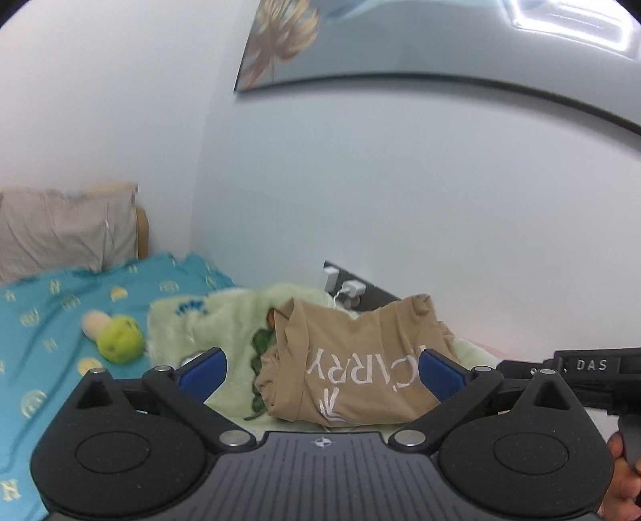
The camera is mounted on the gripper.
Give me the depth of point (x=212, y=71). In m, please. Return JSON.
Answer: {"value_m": 1.121}
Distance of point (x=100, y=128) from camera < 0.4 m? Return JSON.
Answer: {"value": false}
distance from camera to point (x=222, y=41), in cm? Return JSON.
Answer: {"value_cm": 106.6}
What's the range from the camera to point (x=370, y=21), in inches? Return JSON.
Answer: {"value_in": 20.2}
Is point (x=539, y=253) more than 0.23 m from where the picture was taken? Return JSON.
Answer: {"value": true}
